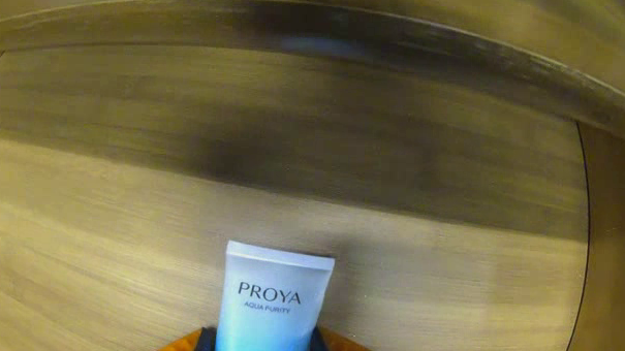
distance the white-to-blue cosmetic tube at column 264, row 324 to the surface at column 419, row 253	8.6 centimeters
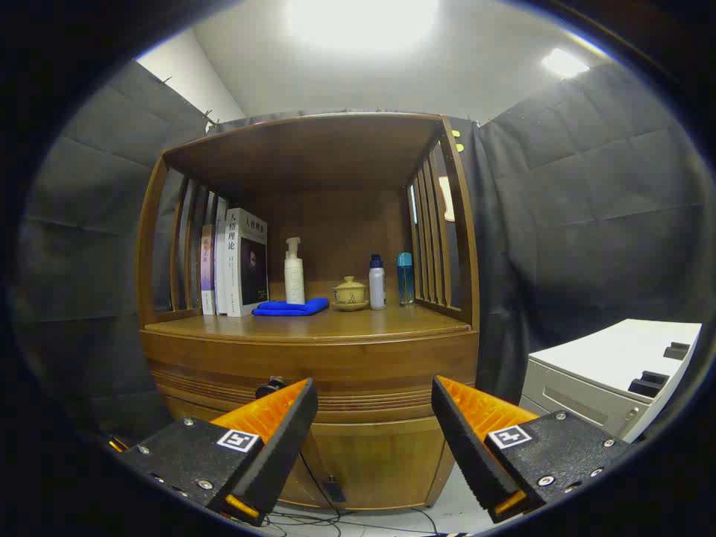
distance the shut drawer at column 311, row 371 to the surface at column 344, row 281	39.6 centimeters
